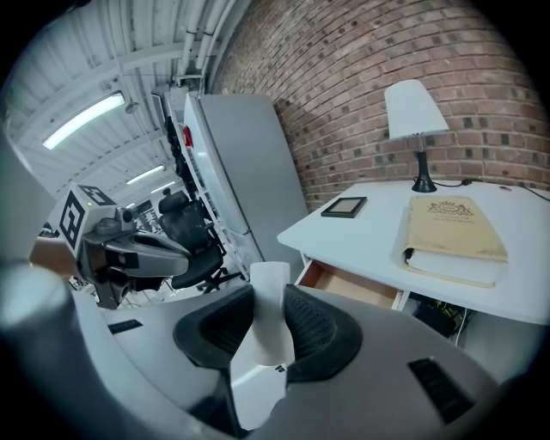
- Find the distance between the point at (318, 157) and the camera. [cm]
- 77.6 cm
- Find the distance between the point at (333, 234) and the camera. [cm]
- 31.2 cm
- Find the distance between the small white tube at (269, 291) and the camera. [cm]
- 10.1 cm
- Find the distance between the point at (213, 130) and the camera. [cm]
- 56.2 cm
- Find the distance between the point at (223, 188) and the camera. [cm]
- 63.8 cm
